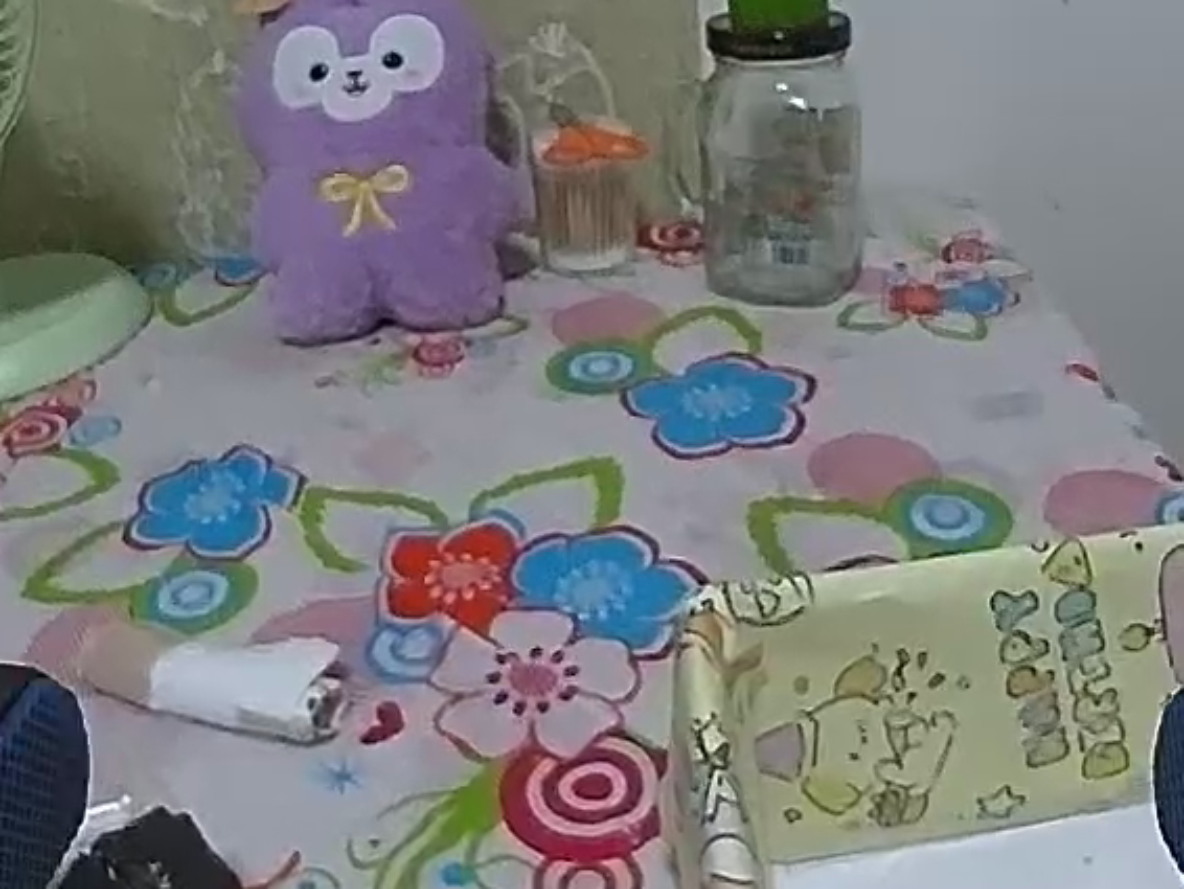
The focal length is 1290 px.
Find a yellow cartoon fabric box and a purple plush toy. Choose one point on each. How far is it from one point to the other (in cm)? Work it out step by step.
Yellow cartoon fabric box: pixel (913, 705), depth ≈ 29.0 cm
Purple plush toy: pixel (390, 206), depth ≈ 63.8 cm
Difference across the image ≈ 23.5 cm
Depth difference = 63.8 − 29.0 = 34.8 cm
Distance = √(difference across the image² + depth difference²) = √(23.5² + 34.8²) = 42.0 cm
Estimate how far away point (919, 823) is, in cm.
30.4
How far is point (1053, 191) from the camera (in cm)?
79.0
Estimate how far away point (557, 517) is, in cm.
49.3
